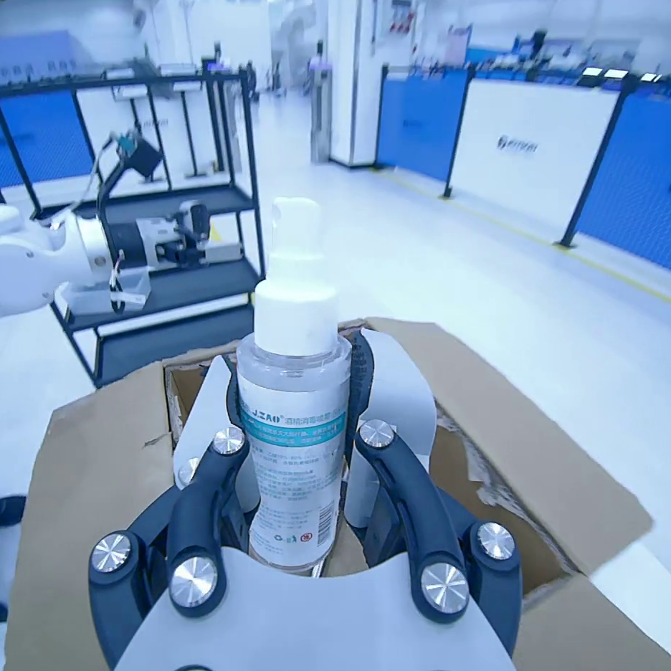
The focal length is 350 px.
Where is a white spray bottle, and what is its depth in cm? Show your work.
Pixel: (295, 361)
Opposite edges: (239, 383), (347, 388)
Apparent size = sqrt((347 - 239)^2 + (388 - 383)^2) = 108 px
Actual size ≈ 3.3 cm
Distance = focal length * actual size / apparent size = 350 * 3.3 / 108 = 10.7 cm
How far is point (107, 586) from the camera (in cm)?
6.3
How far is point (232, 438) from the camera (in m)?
0.09
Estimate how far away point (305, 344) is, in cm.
10.0
